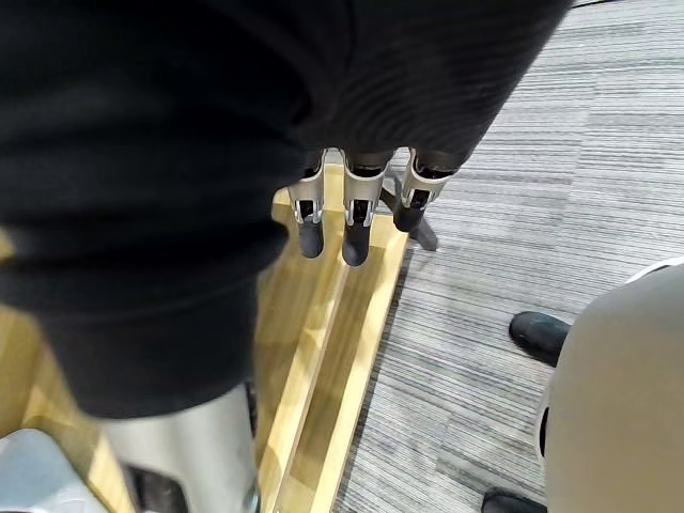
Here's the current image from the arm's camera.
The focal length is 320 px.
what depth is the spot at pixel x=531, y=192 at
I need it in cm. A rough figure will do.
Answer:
52 cm
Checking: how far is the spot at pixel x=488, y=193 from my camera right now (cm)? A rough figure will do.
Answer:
55 cm
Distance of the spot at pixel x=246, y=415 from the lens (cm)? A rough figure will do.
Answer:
6 cm
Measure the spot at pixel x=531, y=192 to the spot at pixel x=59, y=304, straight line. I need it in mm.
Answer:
616 mm
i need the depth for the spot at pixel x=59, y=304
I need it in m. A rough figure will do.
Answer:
0.04 m
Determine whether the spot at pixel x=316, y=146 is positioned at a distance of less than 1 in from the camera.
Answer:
no
